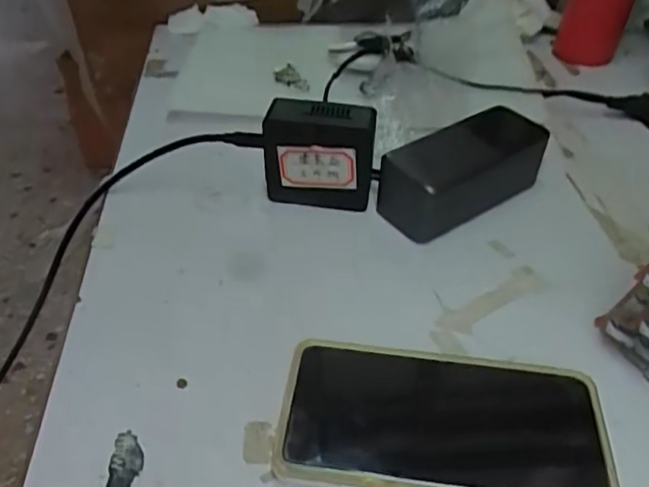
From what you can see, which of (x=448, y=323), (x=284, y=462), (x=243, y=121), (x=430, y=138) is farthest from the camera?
(x=243, y=121)

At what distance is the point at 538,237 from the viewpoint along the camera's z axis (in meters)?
0.434

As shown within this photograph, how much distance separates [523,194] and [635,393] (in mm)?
184

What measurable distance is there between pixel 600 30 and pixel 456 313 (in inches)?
18.71

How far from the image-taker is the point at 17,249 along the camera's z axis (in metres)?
1.529

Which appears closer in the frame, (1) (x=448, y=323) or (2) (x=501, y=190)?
(1) (x=448, y=323)

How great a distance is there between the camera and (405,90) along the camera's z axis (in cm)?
53.1

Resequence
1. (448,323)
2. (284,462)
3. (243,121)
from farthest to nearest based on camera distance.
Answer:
(243,121)
(448,323)
(284,462)

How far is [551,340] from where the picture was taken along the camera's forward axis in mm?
359

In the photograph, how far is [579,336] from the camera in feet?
1.194

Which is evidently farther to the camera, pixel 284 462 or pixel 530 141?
pixel 530 141

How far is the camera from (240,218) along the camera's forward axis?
45.1 cm

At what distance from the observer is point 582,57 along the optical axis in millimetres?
704

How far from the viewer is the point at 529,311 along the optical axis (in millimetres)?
376

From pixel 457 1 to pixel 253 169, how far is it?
425mm

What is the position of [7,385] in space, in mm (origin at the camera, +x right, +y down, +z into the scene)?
(-654, 292, 1217)

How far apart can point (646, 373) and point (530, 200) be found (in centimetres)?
16.5

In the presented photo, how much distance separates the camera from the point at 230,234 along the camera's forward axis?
1.511ft

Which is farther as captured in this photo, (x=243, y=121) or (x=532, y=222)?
(x=243, y=121)

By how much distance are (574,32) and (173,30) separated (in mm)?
459

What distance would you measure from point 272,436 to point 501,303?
0.170m

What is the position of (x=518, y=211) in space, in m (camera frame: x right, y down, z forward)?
(0.149, -0.024, 0.453)

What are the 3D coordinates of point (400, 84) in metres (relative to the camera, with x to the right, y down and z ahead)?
(0.070, -0.146, 0.544)
